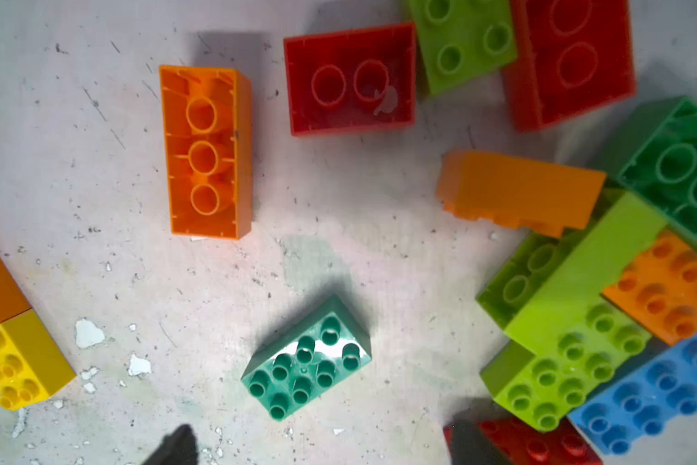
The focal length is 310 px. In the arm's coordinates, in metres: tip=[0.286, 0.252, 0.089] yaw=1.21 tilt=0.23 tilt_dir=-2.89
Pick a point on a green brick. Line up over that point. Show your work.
Green brick: pixel (321, 350)
Where the gripper would land: (333, 336)
Gap right in the picture ≈ -0.006 m
Gap up in the picture ≈ -0.009 m
Picture right, in the arm's axes = (cos(yaw), sin(yaw)) = (cos(1.21), sin(1.21)) = (0.353, 0.936)
Picture up, in the arm's axes = (-sin(yaw), cos(yaw)) = (-0.936, 0.353)
Move = gap right × picture right + gap up × picture up = -0.006 × (0.353, 0.936) + (-0.009) × (-0.936, 0.353) = (0.006, -0.009) m
Target = tip + move = (0.286, 0.252) + (0.006, -0.009) = (0.292, 0.243) m
Distance to move = √(0.006² + (-0.009)²) = 0.011 m
Already lined up (within 0.02 m)? 0.011 < 0.02, so yes
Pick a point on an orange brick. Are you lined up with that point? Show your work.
Orange brick: pixel (517, 192)
Where the gripper would land: (333, 336)
Gap right in the picture ≈ 0.067 m
Gap up in the picture ≈ 0.065 m
Picture right, in the arm's axes = (cos(yaw), sin(yaw)) = (cos(1.21), sin(1.21)) = (0.353, 0.936)
Picture up, in the arm's axes = (-sin(yaw), cos(yaw)) = (-0.936, 0.353)
Move = gap right × picture right + gap up × picture up = 0.067 × (0.353, 0.936) + 0.065 × (-0.936, 0.353) = (-0.037, 0.086) m
Target = tip + move = (0.286, 0.252) + (-0.037, 0.086) = (0.249, 0.338) m
Distance to move = √((-0.037)² + 0.086²) = 0.094 m
Lined up (within 0.02 m)? 0.094 ≥ 0.02, so no
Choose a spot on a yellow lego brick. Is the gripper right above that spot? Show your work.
Yellow lego brick: pixel (16, 354)
Where the gripper would land: (333, 336)
Gap right in the picture ≈ -0.188 m
Gap up in the picture ≈ -0.027 m
Picture right, in the arm's axes = (cos(yaw), sin(yaw)) = (cos(1.21), sin(1.21)) = (0.353, 0.936)
Picture up, in the arm's axes = (-sin(yaw), cos(yaw)) = (-0.936, 0.353)
Move = gap right × picture right + gap up × picture up = -0.188 × (0.353, 0.936) + (-0.027) × (-0.936, 0.353) = (-0.041, -0.185) m
Target = tip + move = (0.286, 0.252) + (-0.041, -0.185) = (0.245, 0.067) m
Distance to move = √((-0.041)² + (-0.185)²) = 0.189 m
Lined up (within 0.02 m)? 0.189 ≥ 0.02, so no
